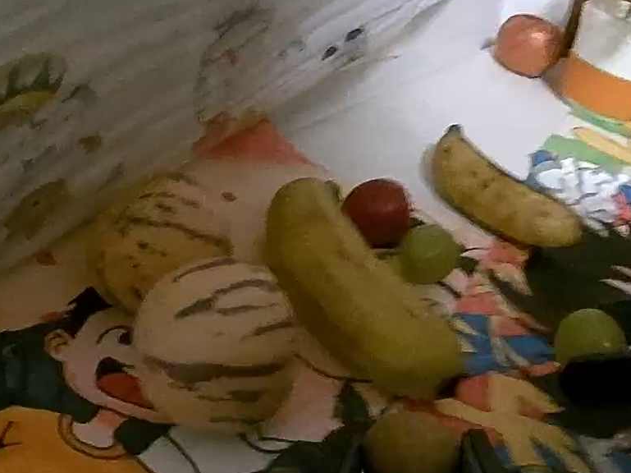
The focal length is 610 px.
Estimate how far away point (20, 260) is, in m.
0.199
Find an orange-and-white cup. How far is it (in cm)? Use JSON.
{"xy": [617, 59], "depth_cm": 46.8}
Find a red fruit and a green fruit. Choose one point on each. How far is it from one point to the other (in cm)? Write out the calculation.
Red fruit: pixel (377, 211), depth ≈ 26.5 cm
Green fruit: pixel (430, 252), depth ≈ 25.8 cm
Difference across the image ≈ 3.0 cm
Depth difference = 26.5 - 25.8 = 0.7 cm
Distance = sqrt(difference across the image^2 + depth difference^2) = sqrt(3.0^2 + 0.7^2) = 3.1 cm
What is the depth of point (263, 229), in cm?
26.7
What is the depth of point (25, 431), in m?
0.156
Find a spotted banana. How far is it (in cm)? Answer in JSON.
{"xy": [502, 203], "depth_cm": 29.7}
